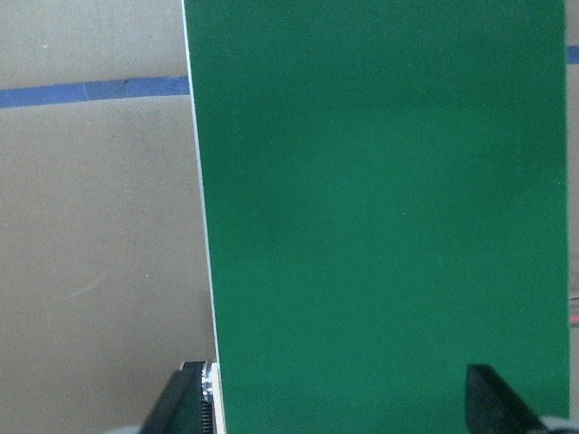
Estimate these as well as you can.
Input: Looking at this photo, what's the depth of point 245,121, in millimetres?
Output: Looking through the camera, point 245,121 is about 176 millimetres away.
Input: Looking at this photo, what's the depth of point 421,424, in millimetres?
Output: Looking through the camera, point 421,424 is about 192 millimetres away.
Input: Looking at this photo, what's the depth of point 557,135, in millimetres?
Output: Looking through the camera, point 557,135 is about 174 millimetres away.
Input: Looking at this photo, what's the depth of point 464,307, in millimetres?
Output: Looking through the camera, point 464,307 is about 185 millimetres away.
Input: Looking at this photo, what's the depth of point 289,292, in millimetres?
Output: Looking through the camera, point 289,292 is about 184 millimetres away.
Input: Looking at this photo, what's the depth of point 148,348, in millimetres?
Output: Looking through the camera, point 148,348 is about 265 millimetres away.
